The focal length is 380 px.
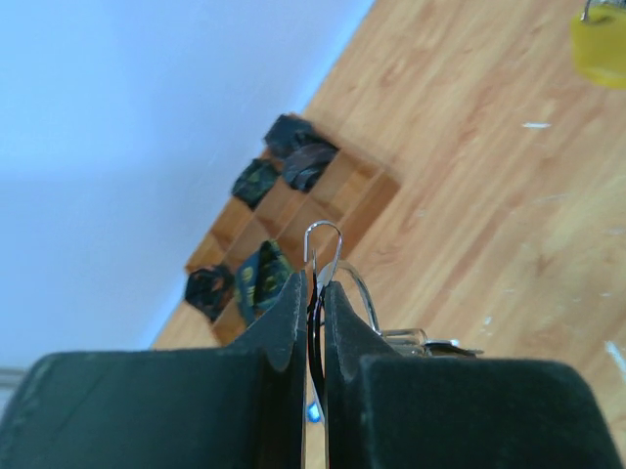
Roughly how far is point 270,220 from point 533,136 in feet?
1.295

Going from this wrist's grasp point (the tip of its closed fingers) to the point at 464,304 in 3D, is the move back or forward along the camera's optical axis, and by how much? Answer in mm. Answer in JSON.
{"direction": "forward", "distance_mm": 249}

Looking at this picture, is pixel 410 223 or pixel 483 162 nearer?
pixel 483 162

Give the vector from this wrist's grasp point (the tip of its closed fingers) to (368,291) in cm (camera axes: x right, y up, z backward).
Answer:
(6.1, -4.7, -32.2)

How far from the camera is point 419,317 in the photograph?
42.7 cm

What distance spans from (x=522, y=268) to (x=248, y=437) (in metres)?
0.399

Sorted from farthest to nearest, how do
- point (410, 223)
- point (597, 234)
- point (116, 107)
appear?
point (116, 107) → point (410, 223) → point (597, 234)

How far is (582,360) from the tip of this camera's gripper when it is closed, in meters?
0.291

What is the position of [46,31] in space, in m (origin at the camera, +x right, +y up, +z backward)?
(-0.358, 0.271, -0.496)

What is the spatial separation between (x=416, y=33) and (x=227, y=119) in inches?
13.52

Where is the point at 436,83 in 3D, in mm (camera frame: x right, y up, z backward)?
(164, 215, -528)

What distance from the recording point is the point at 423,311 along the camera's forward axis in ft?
1.398

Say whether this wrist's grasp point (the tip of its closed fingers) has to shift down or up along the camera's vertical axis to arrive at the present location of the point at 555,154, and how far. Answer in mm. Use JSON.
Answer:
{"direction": "up", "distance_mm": 105}

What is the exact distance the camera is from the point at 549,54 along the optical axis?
1.417 feet

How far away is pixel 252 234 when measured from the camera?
63.7 cm

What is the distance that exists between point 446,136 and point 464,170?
0.201 ft

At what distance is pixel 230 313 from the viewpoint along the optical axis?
1.928 feet

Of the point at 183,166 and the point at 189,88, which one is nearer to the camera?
the point at 189,88

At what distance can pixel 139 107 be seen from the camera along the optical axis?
0.595 metres

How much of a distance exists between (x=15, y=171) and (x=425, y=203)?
58.0cm

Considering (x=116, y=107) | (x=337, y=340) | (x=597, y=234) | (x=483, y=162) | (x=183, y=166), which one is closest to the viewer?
(x=337, y=340)

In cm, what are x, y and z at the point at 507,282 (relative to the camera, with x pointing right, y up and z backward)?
(18.7, -4.5, -37.8)

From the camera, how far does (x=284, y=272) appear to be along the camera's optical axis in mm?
529

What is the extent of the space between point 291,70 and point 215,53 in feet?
0.470

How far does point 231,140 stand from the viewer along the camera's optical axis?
0.697 meters

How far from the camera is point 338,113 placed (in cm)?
64.4

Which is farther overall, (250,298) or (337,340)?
(250,298)
